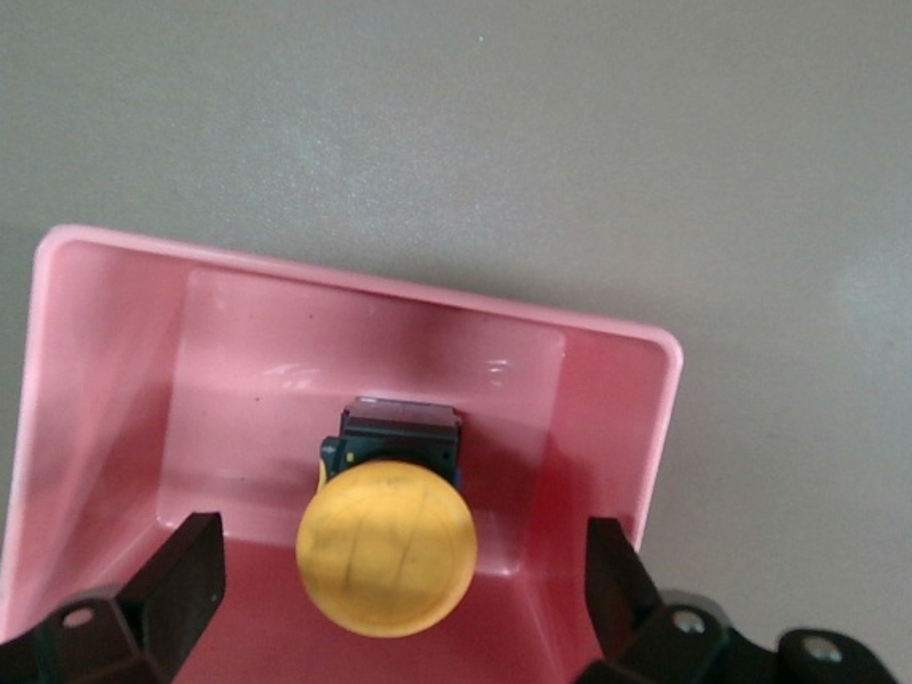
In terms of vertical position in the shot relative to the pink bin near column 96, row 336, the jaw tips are further down.
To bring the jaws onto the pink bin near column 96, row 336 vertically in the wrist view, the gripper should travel 5.4 centimeters up.
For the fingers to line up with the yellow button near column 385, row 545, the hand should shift 0.3 centimeters left.
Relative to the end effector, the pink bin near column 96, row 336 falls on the left.
